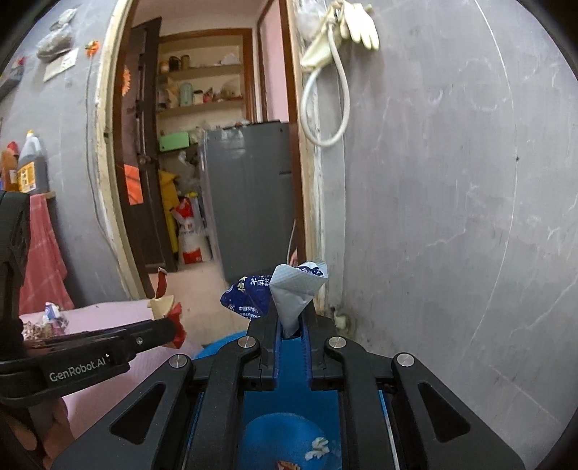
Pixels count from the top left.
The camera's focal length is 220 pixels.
(1) Which one's nearer, the spot at column 301, row 407 or the spot at column 410, row 183?
Solution: spot at column 301, row 407
(2) Which one's nearer, the spot at column 269, row 378 or the spot at column 230, row 258?
Solution: spot at column 269, row 378
(3) Which one's nearer, the spot at column 215, row 70 or the spot at column 218, row 141?
Solution: spot at column 218, row 141
